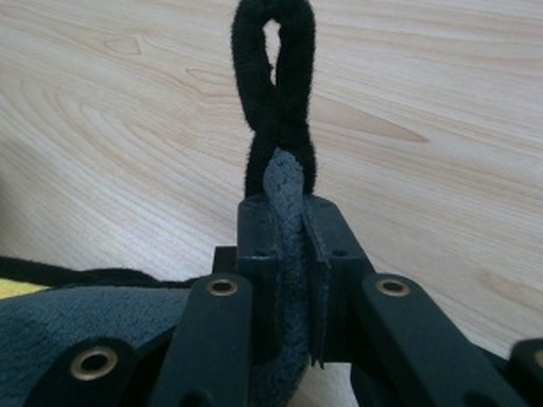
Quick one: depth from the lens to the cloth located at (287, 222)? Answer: 96 mm.
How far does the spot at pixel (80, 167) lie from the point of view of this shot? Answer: 183 mm.
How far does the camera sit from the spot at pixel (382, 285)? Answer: 72 mm.
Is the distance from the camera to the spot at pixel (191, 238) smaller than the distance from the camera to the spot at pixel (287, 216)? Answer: No.
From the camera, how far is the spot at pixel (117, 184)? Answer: 175 mm.
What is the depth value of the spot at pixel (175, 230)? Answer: 158 mm.
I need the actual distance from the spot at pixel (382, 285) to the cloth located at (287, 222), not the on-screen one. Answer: 31 mm.
